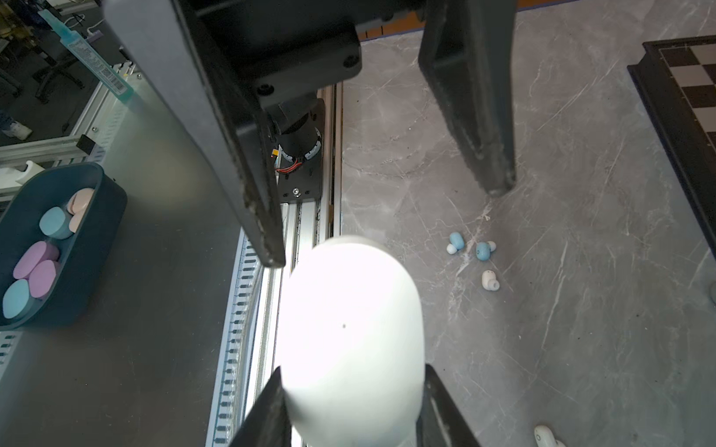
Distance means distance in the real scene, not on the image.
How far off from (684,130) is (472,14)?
1.528 feet

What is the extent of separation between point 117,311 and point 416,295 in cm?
50.5

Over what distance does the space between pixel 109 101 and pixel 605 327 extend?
0.949m

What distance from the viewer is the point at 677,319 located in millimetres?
308

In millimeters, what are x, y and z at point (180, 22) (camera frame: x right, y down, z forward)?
(-46, -49, 74)

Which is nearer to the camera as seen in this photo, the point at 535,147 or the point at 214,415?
the point at 214,415

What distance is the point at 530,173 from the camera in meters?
0.403

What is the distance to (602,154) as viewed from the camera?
0.397m

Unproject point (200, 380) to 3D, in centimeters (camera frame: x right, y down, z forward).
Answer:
(-19.2, 17.9, 36.5)

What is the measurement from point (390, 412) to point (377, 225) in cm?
33.4

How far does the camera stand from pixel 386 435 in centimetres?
8.2

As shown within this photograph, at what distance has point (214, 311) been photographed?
399 millimetres

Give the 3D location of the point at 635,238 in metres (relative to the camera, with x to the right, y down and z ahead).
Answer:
(0.323, 0.015, 0.347)

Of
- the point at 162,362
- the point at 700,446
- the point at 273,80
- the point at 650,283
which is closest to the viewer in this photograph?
the point at 273,80

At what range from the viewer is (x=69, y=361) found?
405 millimetres

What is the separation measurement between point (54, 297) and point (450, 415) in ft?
1.718

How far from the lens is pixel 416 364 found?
0.083 m

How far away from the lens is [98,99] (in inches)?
25.84

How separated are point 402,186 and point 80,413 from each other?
1.625ft

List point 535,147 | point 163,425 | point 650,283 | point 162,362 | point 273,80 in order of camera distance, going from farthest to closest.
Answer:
point 535,147 → point 162,362 → point 163,425 → point 650,283 → point 273,80

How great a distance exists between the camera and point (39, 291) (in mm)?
427

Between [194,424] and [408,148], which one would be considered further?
[408,148]

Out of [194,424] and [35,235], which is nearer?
[194,424]
